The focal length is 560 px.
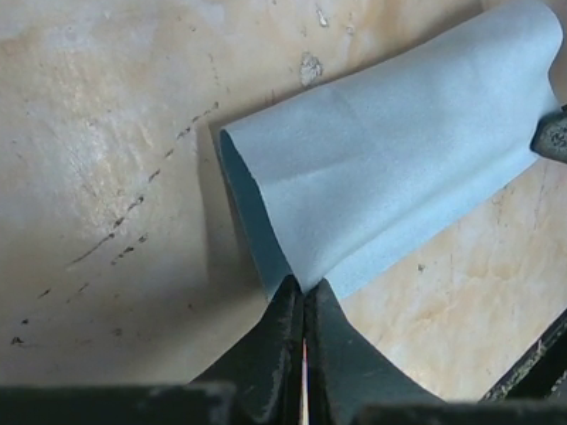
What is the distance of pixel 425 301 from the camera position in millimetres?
209

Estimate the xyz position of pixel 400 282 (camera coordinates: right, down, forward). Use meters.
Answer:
(0.042, 0.025, 0.196)

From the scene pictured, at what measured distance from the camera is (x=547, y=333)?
1.010 feet

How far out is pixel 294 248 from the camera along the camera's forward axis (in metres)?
0.14

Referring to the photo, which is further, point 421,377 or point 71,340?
point 421,377

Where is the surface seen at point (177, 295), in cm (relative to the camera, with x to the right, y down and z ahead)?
(-2.5, 2.0, 13.3)

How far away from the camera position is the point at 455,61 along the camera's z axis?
175 mm

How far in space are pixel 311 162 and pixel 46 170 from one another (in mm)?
62

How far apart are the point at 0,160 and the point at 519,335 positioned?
253 mm

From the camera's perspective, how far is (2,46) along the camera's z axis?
0.10m

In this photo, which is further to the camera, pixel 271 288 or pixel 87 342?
pixel 271 288

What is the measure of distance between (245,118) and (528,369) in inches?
9.34

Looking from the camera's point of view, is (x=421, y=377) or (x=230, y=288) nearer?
(x=230, y=288)

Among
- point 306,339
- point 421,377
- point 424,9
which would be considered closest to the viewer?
point 306,339

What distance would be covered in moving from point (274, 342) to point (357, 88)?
8.2 centimetres

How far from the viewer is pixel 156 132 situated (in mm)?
123

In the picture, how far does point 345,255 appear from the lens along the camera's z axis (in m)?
0.15

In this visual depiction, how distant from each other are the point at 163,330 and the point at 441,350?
134 mm

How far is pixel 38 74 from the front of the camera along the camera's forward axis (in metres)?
0.10

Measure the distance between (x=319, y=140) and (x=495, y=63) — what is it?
0.08m

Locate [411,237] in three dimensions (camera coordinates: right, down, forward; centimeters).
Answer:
(4.2, 0.8, 18.1)

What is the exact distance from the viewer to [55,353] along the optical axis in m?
0.12

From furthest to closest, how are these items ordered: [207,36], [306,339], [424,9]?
[424,9] → [207,36] → [306,339]
